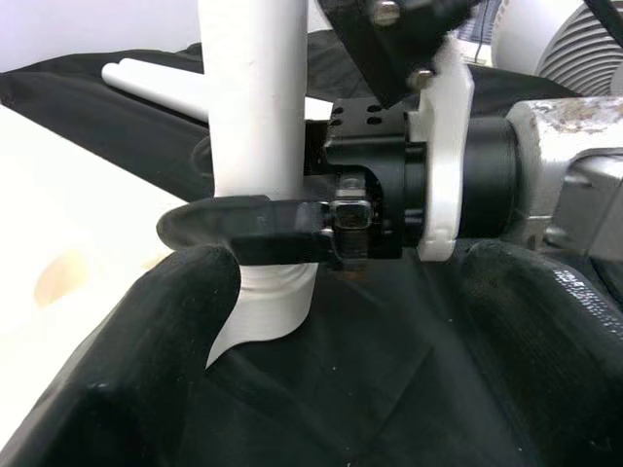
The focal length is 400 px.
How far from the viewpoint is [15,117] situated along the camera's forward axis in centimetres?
31.5

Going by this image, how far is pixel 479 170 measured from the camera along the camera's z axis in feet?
0.460

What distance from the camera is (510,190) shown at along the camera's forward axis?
139 mm

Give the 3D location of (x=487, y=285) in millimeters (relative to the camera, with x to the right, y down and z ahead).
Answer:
(38, 12, 88)

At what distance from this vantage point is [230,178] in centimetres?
16.3

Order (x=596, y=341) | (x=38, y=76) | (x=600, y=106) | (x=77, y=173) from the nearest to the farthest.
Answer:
1. (x=596, y=341)
2. (x=600, y=106)
3. (x=77, y=173)
4. (x=38, y=76)

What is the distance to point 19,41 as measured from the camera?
1.393 ft

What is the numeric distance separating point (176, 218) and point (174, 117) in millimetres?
236

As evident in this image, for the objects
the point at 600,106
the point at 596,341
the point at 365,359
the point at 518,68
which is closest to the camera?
the point at 596,341

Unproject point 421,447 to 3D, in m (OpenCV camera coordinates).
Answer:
(0.042, 0.086, 0.158)

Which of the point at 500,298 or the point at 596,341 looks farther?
the point at 500,298

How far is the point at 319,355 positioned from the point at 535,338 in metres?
0.127

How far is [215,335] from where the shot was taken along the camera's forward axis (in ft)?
0.287

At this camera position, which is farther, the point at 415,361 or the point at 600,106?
the point at 415,361

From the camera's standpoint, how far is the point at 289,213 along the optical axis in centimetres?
14.2

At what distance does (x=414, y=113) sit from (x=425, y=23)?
3.9 centimetres

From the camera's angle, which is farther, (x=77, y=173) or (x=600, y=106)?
(x=77, y=173)

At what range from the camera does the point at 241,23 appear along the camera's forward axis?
13.6cm

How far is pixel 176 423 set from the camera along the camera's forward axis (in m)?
0.065

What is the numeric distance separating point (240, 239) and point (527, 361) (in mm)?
103

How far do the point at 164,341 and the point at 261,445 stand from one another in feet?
0.365

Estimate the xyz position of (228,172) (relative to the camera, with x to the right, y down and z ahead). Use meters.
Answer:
(-0.036, -0.024, 0.163)

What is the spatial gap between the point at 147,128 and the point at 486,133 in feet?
0.962
